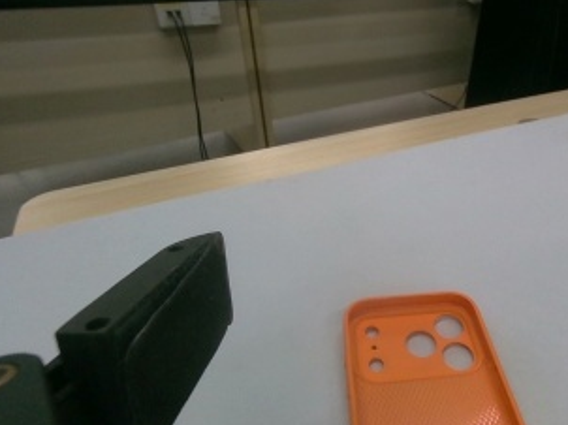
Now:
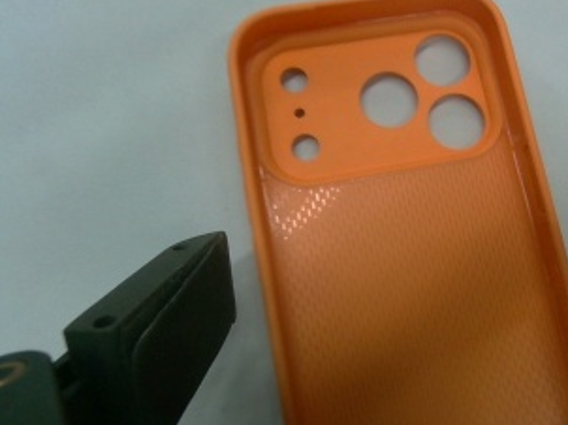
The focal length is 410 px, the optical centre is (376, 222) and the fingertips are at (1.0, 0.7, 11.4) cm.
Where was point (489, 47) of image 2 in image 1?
[472, 321]
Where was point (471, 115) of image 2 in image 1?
[465, 353]
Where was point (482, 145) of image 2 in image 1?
[472, 368]
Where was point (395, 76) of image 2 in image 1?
[424, 333]
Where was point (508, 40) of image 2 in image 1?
[481, 318]
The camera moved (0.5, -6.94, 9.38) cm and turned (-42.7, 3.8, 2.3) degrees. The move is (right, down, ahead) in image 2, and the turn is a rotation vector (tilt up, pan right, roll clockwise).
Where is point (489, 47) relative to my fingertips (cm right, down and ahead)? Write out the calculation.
Match in image 1: (472, 321)
Lens distortion: small
Without the rotation = (472, 321) rotated by (42.7, -3.8, -2.3) degrees = (449, -10)
Disparity in y = -10 - 47 = -57 px
Pixels from centre = -10 - 222 = -232 px
Depth = (focal length * move down - pixels from centre * move ahead) / disparity = (410 * (-6.94) - (-232) * 9.38) / (-57) = (-2845.4 - (-2176.16)) / (-57) = -669.24 / (-57) = 11.7 cm
Right of the camera = (x - centre x) * depth / focal length = (489 - 376) * 11.7 / 410 = 3.2 cm
Down from the camera = (y - centre y) * depth / focal length = (47 - 222) * 11.7 / 410 = -5.0 cm
Offset = (right, down, depth) - fingertips = (3.2, -5.0, 11.7) - (1.0, 0.7, 11.4) = (2.2, -5.7, 0.3) cm
Would closing now pinch that exact spot? no
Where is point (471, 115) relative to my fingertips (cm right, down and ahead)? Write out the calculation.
Match in image 1: (465, 353)
Lens distortion: small
Without the rotation = (465, 353) rotated by (42.7, -3.8, -2.3) degrees = (438, 28)
Disparity in y = 28 - 115 = -87 px
Pixels from centre = 28 - 222 = -194 px
Depth = (focal length * move down - pixels from centre * move ahead) / disparity = (410 * (-6.94) - (-194) * 9.38) / (-87) = (-2845.4 - (-1819.72)) / (-87) = -1025.68 / (-87) = 11.8 cm
Right of the camera = (x - centre x) * depth / focal length = (471 - 376) * 11.8 / 410 = 2.7 cm
Down from the camera = (y - centre y) * depth / focal length = (115 - 222) * 11.8 / 410 = -3.1 cm
Offset = (right, down, depth) - fingertips = (2.7, -3.1, 11.8) - (1.0, 0.7, 11.4) = (1.7, -3.8, 0.4) cm
Would closing now pinch that exact spot? no
